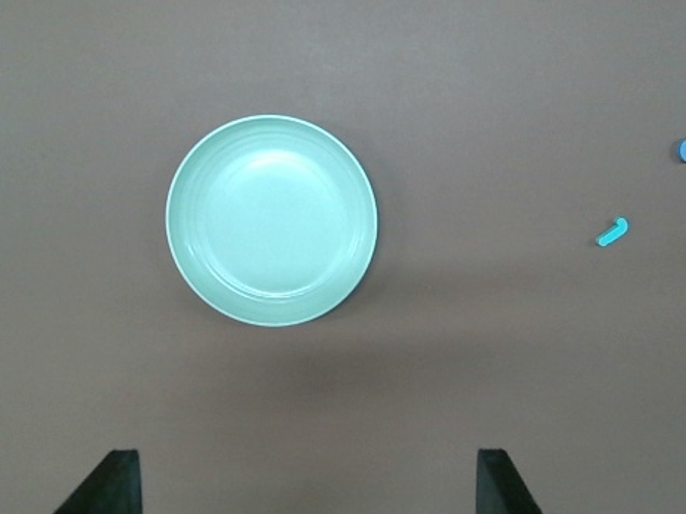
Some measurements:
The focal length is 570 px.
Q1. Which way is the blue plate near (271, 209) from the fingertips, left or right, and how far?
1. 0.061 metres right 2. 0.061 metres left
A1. 2

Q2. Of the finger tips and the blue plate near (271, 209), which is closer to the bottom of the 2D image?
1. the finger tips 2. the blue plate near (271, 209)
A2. 1

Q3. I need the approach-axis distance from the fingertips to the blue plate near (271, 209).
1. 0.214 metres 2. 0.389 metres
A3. 2

